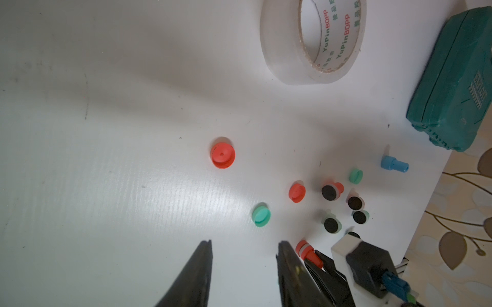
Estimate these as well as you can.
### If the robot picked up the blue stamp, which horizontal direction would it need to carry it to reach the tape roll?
left

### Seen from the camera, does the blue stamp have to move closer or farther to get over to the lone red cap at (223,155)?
closer

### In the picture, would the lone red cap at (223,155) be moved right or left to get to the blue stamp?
right

